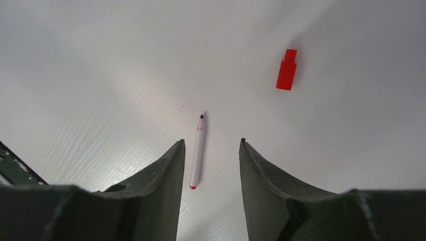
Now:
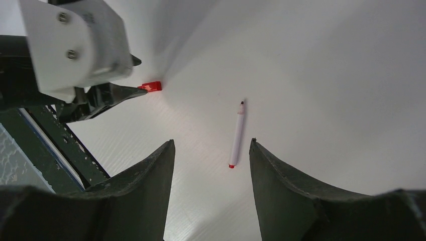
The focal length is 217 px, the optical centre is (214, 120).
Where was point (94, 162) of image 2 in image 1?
[41, 182]
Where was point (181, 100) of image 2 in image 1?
[131, 114]
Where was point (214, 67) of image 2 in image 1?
[166, 76]
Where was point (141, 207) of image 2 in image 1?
on the gripper
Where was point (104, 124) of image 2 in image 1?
[45, 140]
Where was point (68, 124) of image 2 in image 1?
[0, 140]
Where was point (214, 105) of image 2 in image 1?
[170, 120]
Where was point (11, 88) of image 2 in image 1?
moved
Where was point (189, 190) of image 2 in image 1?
hidden
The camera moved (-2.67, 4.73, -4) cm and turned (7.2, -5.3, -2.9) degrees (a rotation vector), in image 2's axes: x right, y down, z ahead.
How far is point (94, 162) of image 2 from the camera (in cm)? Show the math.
Match in image 1: (41, 182)
Lens distortion: small
Corrected for the turn = (41, 182) rotated by (-7.2, 5.3, 2.9) degrees = (62, 199)
Parallax in y = 199 − 162 = 37 px
Pixels from centre = 199 − 120 = 79 px
Depth = (focal length × move down − pixels from centre × move ahead) / parallax = (217 × 4.73 − 79 × (-4)) / 37 = (1026.41 − (-316)) / 37 = 1342.41 / 37 = 36.3 cm
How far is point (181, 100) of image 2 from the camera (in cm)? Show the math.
Match in image 1: (131, 114)
Lens distortion: small
Corrected for the turn = (131, 114) rotated by (-7.2, 5.3, 2.9) degrees = (153, 138)
Parallax in y = 138 − 100 = 38 px
Pixels from centre = 138 − 120 = 18 px
Depth = (focal length × move down − pixels from centre × move ahead) / parallax = (217 × 4.73 − 18 × (-4)) / 38 = (1026.41 − (-72)) / 38 = 1098.41 / 38 = 28.9 cm
